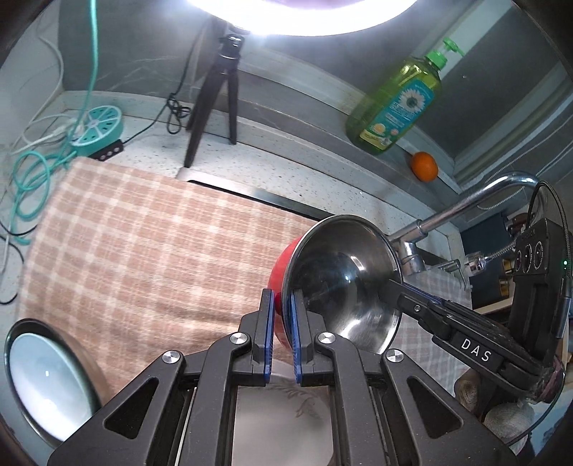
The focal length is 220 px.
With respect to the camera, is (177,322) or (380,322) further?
(177,322)

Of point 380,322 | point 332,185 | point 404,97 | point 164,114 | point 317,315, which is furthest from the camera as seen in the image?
point 332,185

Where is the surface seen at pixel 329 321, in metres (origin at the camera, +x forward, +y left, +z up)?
(0.164, -0.037, -0.066)

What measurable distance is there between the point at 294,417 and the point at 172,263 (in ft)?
0.724

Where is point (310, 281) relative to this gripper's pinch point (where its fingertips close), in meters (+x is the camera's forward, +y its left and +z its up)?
(0.033, -0.021, 0.002)

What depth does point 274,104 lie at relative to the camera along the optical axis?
337 millimetres

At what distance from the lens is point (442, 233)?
0.562 m

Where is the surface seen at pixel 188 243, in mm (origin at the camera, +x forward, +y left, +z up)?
(243, 111, -7)

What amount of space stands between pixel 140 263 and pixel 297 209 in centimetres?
25.3

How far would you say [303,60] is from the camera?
0.333 m

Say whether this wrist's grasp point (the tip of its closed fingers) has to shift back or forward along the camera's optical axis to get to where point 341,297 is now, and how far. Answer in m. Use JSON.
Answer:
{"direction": "forward", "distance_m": 0.040}

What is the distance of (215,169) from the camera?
338 millimetres

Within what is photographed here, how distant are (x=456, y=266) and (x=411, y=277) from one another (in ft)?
0.719

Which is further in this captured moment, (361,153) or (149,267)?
(361,153)

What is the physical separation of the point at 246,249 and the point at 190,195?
104 millimetres

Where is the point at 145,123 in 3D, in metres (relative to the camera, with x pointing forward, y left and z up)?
(0.317, 0.261, 0.217)

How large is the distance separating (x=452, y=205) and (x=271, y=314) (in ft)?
1.085

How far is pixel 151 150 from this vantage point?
0.304 m

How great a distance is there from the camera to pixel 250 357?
0.241 feet

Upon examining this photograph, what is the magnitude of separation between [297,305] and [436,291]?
0.455 meters

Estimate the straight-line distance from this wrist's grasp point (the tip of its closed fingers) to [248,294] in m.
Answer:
0.127

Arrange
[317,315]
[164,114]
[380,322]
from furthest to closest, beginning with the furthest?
[164,114], [380,322], [317,315]

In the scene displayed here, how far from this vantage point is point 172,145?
324 millimetres

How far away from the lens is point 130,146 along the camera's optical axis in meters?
0.290

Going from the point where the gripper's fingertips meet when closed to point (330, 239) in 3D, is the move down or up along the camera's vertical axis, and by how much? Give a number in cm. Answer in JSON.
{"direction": "up", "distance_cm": 3.4}

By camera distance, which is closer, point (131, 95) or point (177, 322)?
point (177, 322)

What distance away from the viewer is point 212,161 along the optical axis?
13.48 inches
